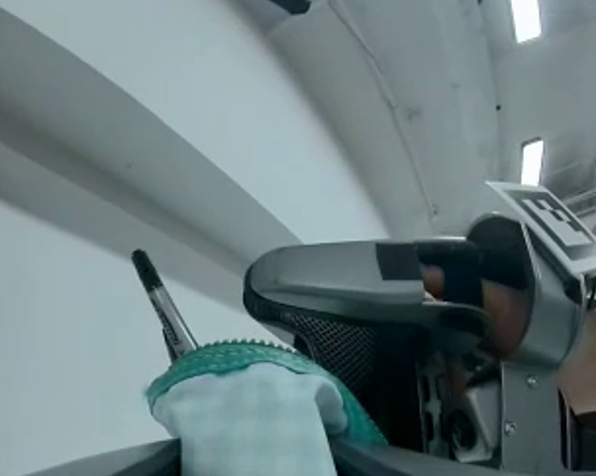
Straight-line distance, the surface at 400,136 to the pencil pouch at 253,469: 110.4 in.
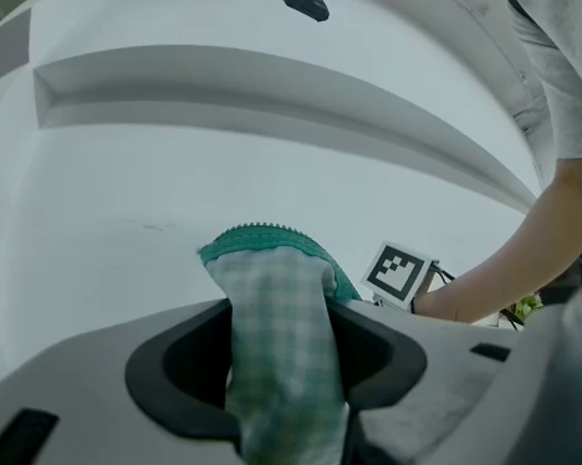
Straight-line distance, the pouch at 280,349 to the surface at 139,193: 19.4 in.
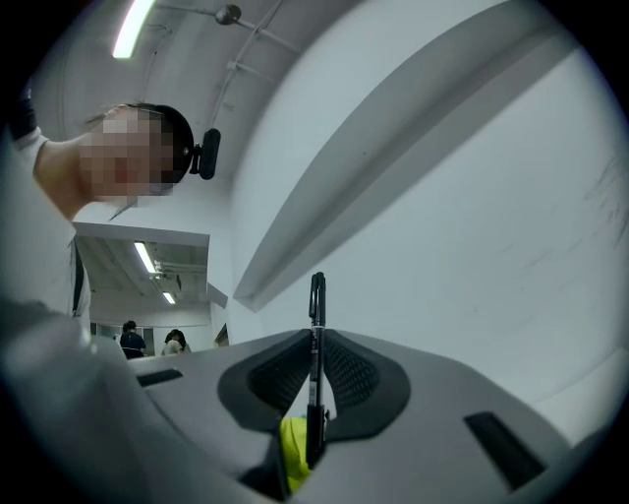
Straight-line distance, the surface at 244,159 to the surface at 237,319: 58.1 in.
